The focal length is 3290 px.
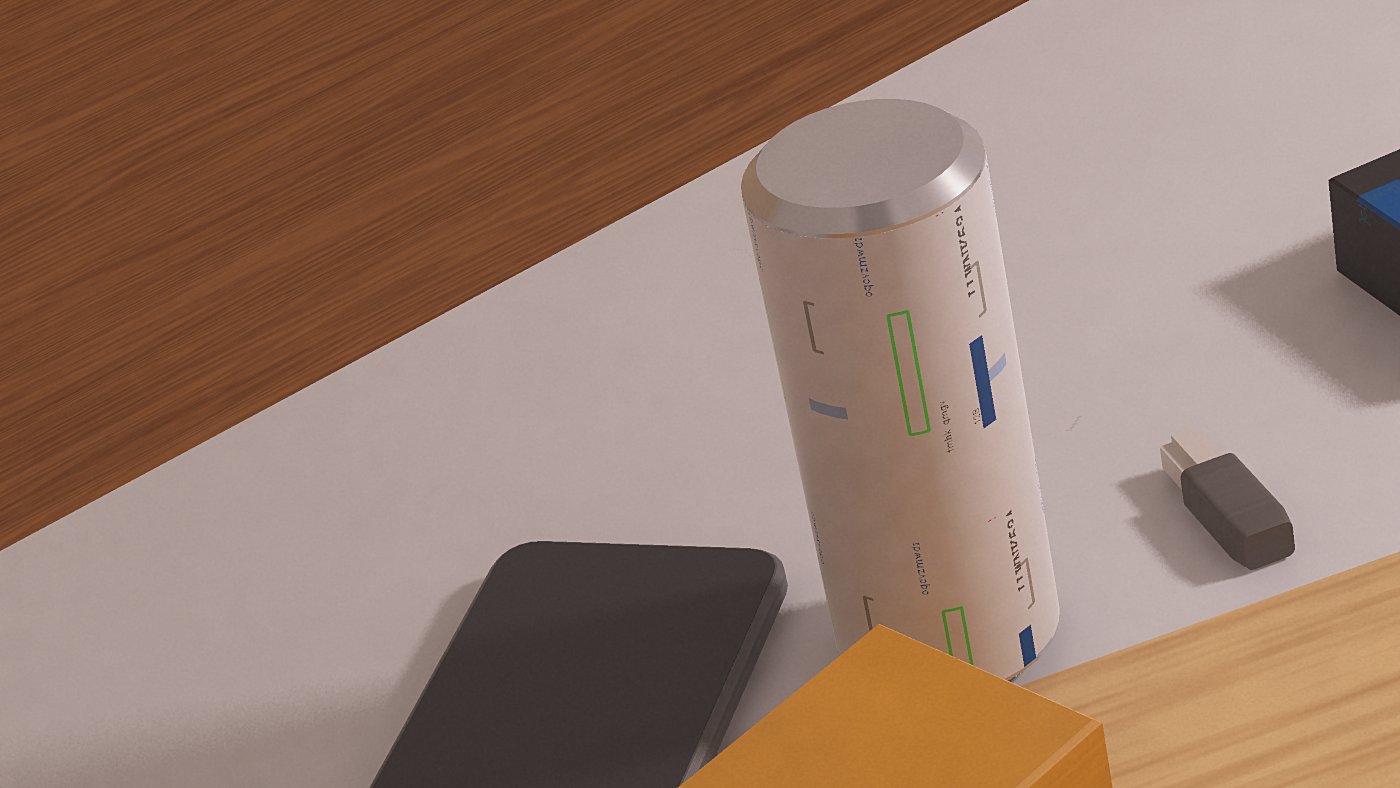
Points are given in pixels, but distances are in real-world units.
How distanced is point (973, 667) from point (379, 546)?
222 mm

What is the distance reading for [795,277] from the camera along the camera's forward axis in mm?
696

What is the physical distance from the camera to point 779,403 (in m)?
0.875

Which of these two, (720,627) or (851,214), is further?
(720,627)

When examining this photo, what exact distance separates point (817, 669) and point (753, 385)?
0.126 metres

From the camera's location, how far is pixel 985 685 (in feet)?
2.223

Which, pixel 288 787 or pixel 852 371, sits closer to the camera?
pixel 852 371

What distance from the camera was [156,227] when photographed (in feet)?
9.008

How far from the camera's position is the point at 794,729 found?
26.67 inches

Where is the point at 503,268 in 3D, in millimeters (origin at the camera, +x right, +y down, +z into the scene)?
(-154, -99, 2583)

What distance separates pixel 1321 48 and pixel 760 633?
0.998 feet

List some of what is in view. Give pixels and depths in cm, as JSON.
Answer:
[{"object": "can", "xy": [904, 380], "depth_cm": 70.3}]

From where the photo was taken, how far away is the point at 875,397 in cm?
70.6

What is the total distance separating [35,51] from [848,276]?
2.492 metres

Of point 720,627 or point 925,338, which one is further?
point 720,627

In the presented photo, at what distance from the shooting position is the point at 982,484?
2.374ft

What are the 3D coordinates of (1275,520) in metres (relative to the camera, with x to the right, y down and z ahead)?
(0.135, 0.030, 0.774)

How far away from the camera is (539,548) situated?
823 mm
